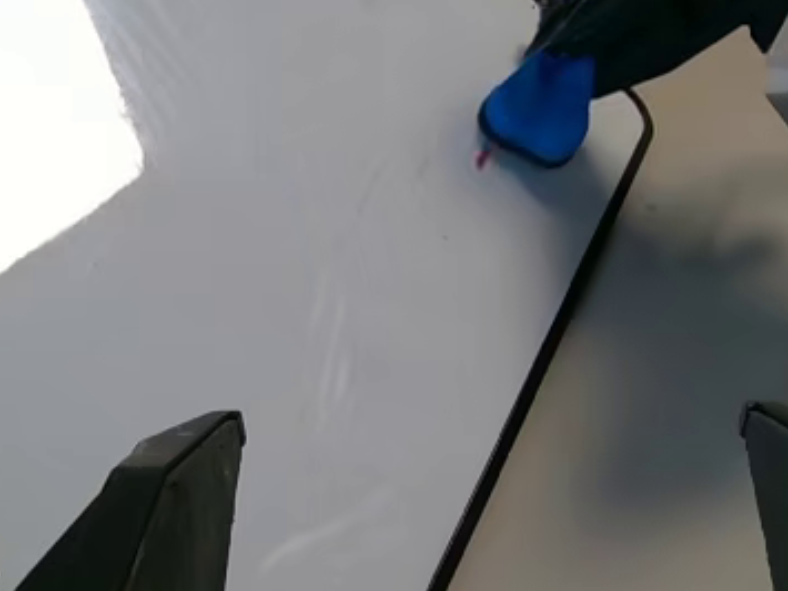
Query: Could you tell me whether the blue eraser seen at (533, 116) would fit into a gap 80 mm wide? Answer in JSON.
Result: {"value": true}
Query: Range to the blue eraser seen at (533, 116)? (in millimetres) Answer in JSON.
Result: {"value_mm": 296}
